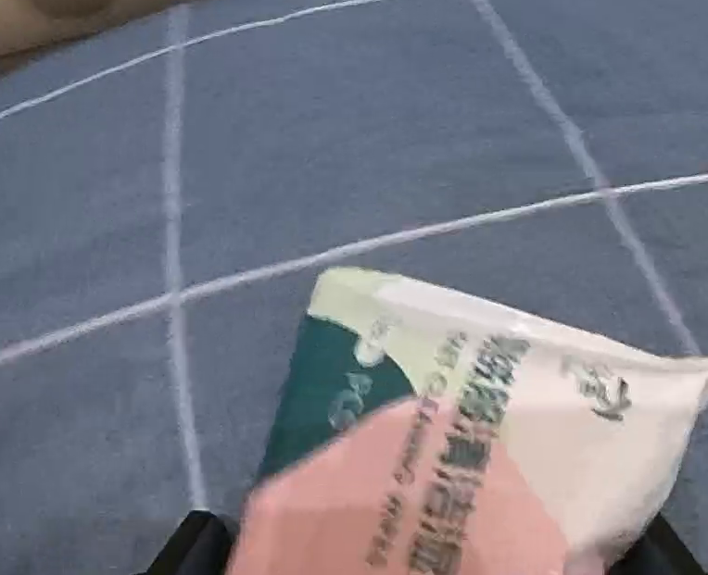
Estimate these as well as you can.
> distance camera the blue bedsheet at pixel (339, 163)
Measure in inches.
About 6.7 inches.
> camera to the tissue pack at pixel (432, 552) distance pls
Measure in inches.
About 3.1 inches.
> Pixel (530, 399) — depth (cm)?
About 8.9 centimeters.
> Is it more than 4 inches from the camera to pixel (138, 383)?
Yes.
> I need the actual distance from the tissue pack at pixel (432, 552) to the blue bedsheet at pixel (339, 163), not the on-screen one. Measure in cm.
About 12.0 centimeters.
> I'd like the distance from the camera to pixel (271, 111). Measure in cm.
About 18.6 centimeters.
